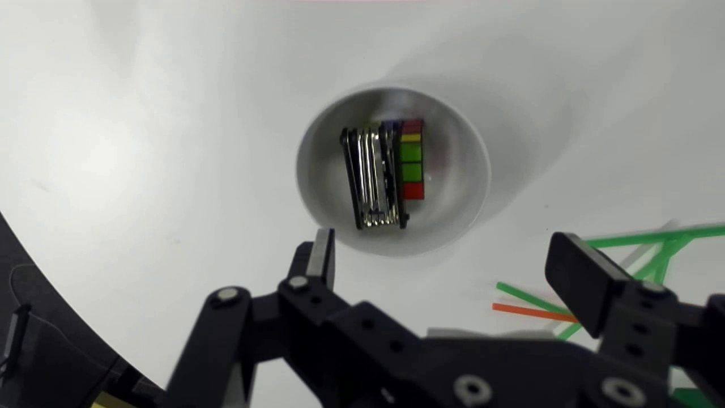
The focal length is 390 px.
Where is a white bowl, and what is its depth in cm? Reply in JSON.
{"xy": [456, 166], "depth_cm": 35.3}
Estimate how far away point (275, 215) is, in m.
0.442
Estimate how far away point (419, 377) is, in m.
0.073
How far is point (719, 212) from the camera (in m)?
0.363
